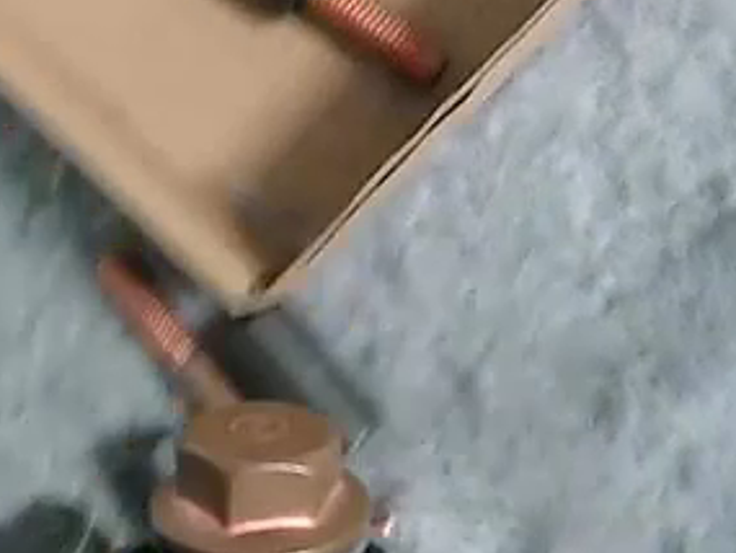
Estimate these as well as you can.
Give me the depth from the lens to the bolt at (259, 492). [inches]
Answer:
About 4.5 in
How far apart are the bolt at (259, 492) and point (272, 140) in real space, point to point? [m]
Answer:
About 0.148 m
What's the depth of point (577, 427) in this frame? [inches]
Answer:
About 9.8 in
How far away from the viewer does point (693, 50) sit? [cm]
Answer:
About 25.1 cm
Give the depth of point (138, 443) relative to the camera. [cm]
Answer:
About 25.4 cm
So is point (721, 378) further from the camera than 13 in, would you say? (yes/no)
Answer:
No
